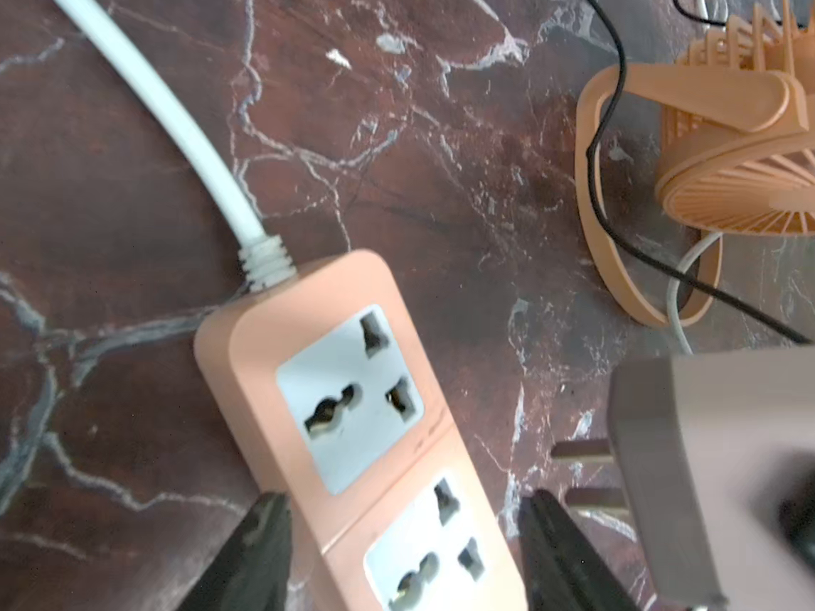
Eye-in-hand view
Prompt: In the approach direction, what's the distance between the fingertips and the salmon power strip in inches? Return JSON.
Response: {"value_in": 1.1}

Prompt: How far the fingers are from the beige adapter plug in inches? Return JSON.
Response: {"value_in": 2.5}

Prompt: Do we move right or left to line up with the salmon power strip? Return JSON.
Response: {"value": "left"}

